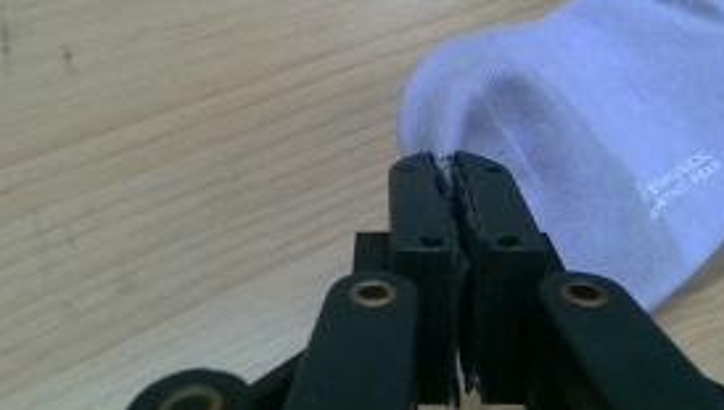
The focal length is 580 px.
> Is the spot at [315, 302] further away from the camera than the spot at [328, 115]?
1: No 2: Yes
1
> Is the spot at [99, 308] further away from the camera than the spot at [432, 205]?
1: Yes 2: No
1
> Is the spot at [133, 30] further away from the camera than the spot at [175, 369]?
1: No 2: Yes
2
